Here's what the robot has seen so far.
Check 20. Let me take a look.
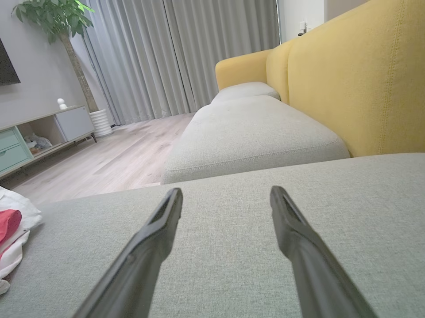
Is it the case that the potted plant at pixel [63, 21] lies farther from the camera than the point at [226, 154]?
Yes.
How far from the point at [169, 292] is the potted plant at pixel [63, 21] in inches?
140.8 in.
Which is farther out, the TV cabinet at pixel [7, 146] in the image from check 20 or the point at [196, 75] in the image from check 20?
The point at [196, 75] in the image from check 20.
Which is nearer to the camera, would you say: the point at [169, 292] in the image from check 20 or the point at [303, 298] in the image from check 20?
The point at [303, 298] in the image from check 20.
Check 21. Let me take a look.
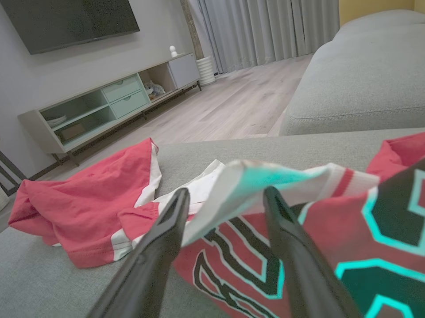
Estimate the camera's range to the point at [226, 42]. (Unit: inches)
141.7 in.
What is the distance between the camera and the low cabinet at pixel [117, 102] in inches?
82.3 in.
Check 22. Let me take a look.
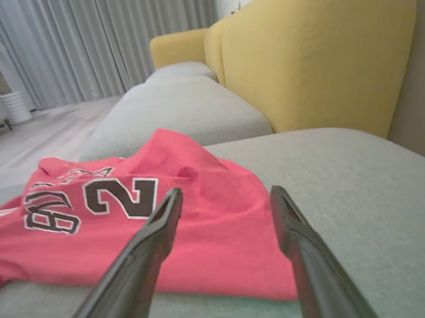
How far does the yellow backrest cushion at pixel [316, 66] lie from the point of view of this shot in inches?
19.6 in.
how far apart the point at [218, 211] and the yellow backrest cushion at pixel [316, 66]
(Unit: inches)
17.7 in.
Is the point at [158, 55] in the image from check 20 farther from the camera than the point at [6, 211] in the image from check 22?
Yes.
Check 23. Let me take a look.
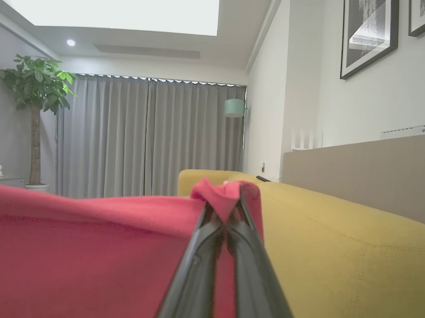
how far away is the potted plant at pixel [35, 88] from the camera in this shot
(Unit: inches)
104.4 in.
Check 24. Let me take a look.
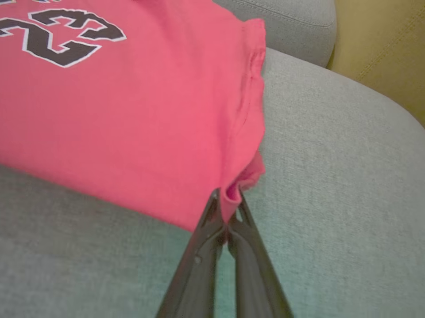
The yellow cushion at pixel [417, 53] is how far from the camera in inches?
12.8 in.
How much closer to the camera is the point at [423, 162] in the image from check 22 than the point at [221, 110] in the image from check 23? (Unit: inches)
128.1 in.
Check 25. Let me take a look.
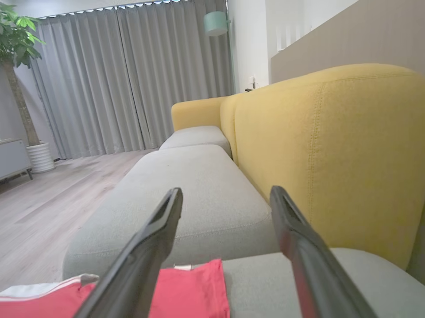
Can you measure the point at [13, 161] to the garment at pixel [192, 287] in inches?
114.8 in.
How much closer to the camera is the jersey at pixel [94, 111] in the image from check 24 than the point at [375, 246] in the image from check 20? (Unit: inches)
1.9 in.
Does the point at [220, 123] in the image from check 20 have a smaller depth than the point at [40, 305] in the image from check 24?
No.
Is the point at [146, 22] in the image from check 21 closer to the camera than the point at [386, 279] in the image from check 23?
No.
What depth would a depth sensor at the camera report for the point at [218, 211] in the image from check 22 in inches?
8.5 in.
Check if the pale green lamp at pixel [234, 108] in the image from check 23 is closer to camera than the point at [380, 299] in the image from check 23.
No.
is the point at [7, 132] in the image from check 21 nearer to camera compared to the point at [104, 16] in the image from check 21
Yes.
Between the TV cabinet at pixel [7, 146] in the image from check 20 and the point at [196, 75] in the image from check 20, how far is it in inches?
99.6 in.
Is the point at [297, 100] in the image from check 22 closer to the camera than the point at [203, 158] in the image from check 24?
No.
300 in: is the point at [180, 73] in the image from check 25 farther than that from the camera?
No.
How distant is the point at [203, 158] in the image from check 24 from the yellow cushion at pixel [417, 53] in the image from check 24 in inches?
15.9 in.
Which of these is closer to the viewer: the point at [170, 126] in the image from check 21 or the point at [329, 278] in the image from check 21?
The point at [329, 278] in the image from check 21.
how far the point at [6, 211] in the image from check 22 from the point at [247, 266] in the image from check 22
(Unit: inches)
12.4 in.
